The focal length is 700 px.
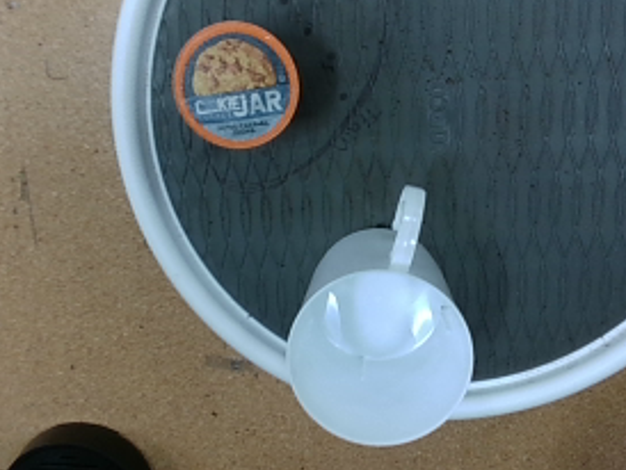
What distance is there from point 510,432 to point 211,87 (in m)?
0.409

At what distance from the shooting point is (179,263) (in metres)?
0.345

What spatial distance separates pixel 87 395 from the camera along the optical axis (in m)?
0.584

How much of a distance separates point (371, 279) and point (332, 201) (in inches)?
3.23

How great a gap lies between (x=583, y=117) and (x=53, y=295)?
0.419 meters

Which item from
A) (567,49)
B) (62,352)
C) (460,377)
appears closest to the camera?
(460,377)

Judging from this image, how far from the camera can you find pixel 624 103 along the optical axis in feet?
1.029

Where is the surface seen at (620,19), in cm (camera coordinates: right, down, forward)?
(13.5, -9.5, 30.3)

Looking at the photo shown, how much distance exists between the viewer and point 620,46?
1.005 ft

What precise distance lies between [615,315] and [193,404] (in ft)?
1.169

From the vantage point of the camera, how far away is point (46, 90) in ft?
1.679

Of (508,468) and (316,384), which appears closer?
(316,384)

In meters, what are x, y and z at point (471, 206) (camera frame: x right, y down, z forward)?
(0.077, -0.014, 0.334)

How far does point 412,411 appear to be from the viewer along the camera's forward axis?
286 millimetres

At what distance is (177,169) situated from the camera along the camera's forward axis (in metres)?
0.339

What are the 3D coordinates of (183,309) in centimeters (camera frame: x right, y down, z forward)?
(-10.1, 5.8, 55.4)

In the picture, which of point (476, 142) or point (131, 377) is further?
point (131, 377)

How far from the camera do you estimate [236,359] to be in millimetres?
564

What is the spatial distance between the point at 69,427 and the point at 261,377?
0.537 ft

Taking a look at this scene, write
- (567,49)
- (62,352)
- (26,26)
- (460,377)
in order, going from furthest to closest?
(62,352) > (26,26) > (567,49) > (460,377)

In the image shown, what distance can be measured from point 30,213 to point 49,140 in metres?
0.059

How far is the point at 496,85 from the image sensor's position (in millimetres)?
317

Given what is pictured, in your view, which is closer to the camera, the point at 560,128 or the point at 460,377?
the point at 460,377
